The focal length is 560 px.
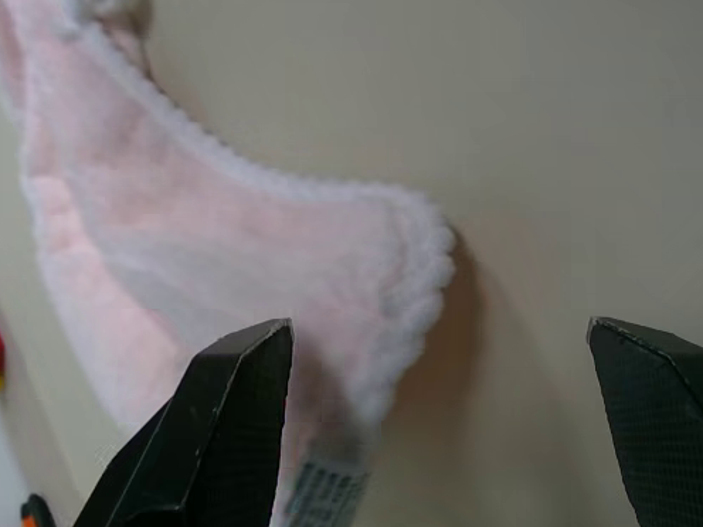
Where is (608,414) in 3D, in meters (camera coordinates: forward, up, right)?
(0.090, -0.026, 0.043)

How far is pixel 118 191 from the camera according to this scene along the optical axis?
0.658 feet

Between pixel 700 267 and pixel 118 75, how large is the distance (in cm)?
19.8

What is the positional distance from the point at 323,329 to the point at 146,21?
15.5 centimetres

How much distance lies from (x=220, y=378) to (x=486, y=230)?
0.195 feet

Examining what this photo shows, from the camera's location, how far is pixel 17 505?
1.997 feet

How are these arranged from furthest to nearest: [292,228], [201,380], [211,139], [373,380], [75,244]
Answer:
[75,244], [211,139], [292,228], [373,380], [201,380]

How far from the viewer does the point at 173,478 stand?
0.197 ft

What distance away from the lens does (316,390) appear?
101mm

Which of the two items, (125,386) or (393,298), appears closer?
(393,298)

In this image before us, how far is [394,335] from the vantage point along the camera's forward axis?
0.102 m

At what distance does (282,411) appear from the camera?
8.8 centimetres

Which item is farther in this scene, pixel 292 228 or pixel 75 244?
pixel 75 244

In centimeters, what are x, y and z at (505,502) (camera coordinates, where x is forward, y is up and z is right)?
(11.1, -4.9, 3.2)

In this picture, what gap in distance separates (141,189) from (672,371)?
0.573 ft

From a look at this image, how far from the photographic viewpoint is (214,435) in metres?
0.064

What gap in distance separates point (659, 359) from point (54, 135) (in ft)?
0.731

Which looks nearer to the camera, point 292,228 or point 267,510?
point 267,510

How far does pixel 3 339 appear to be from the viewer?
0.562m

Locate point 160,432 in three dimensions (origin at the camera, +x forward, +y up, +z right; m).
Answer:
(0.066, -0.020, -0.022)

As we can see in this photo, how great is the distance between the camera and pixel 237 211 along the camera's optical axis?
0.162 metres

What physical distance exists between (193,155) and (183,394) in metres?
0.129

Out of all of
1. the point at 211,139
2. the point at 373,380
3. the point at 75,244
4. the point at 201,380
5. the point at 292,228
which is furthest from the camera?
the point at 75,244
